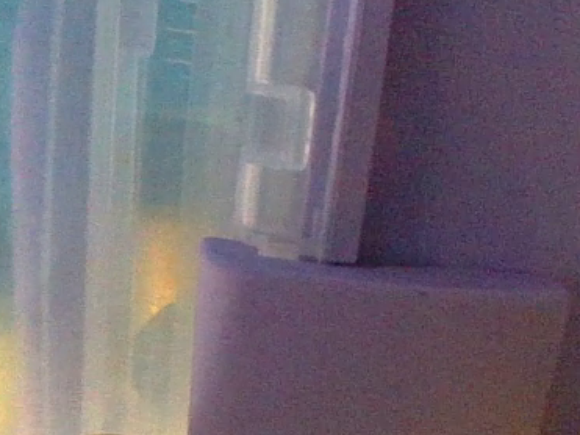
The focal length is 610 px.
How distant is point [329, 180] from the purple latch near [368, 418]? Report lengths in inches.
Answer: 1.4
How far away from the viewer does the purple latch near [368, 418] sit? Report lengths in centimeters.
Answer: 8.8
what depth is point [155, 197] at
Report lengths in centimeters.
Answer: 10.5
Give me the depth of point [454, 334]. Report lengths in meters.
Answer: 0.086
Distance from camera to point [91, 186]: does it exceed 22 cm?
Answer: No
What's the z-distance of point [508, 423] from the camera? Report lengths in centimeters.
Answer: 8.9
